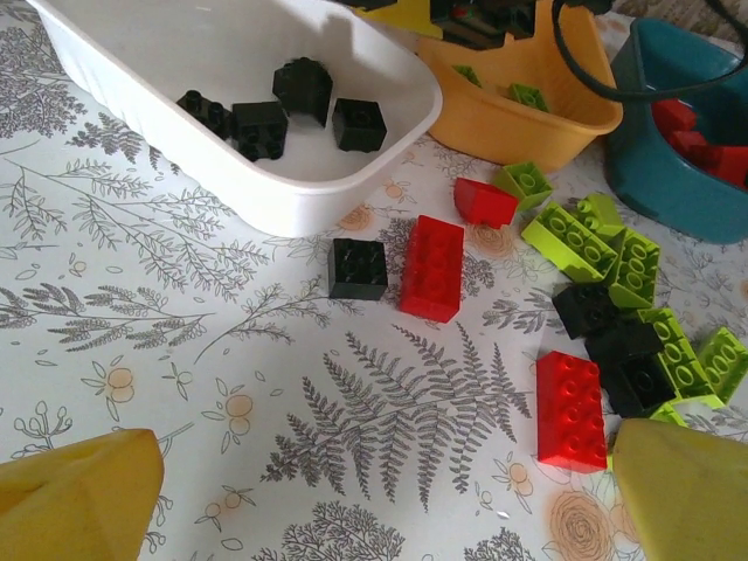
The TCP must translate sideways to align with the long red brick @ <431, 267>, by 0.030 m to the right.
In the gripper frame, the orange tray @ <526, 111>'s up/down displacement from the approach line is 0.040 m up.
To grasp the square black brick @ <357, 267>, the jaws have to slide left.
Straight-line range from the fingertips to the teal tray @ <655, 175>: 0.369 m.
The left/right displacement of the orange tray @ <526, 111> relative to the tool tip is 0.100 m to the right.
Only counting the approach direction, the long red brick @ <431, 267> is forward of the fingertip plane by 0.186 m.
